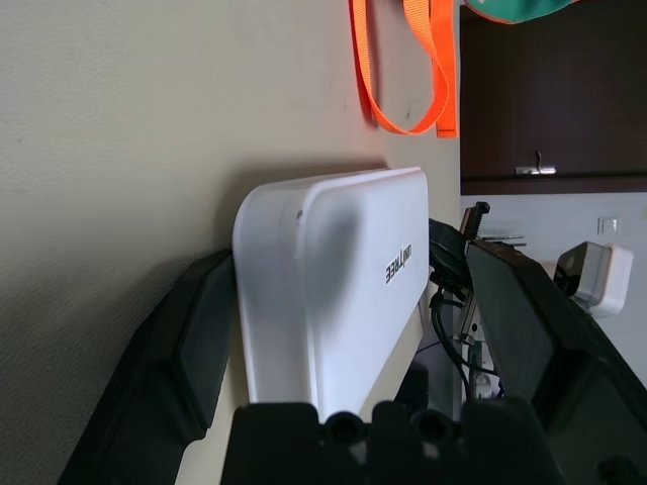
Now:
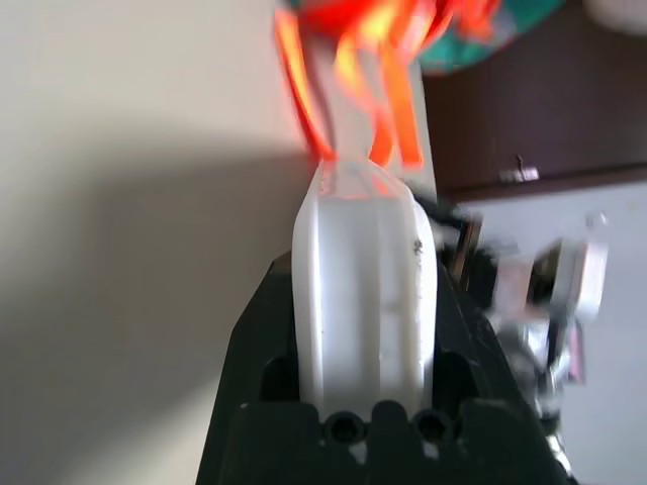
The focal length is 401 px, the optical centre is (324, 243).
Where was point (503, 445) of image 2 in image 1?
on the gripper
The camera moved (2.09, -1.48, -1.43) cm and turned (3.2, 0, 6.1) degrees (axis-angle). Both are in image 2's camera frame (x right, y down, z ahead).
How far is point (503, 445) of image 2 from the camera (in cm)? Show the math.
Match in image 1: it moves with the camera, so can't triangulate
Depth ≈ 5.8 cm
